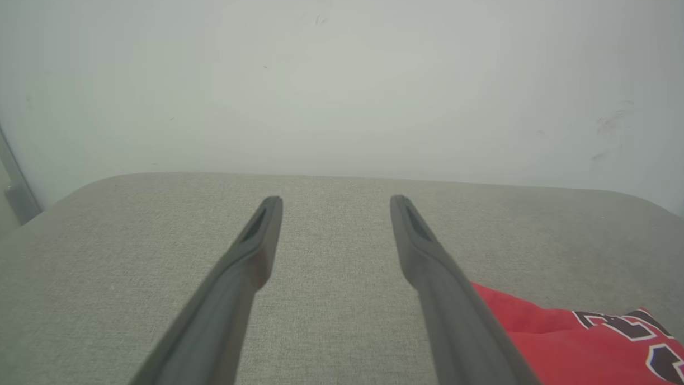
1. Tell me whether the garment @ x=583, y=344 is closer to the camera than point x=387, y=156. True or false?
true
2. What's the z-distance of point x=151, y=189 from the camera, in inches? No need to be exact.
Maybe 17 inches.
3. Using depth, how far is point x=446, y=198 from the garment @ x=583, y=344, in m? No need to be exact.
Around 0.27 metres, point to point.
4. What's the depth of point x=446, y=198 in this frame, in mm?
About 449 millimetres from the camera.
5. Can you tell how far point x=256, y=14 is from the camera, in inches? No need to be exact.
Maybe 20 inches.
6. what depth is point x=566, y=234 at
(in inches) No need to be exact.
15 inches, roughly.
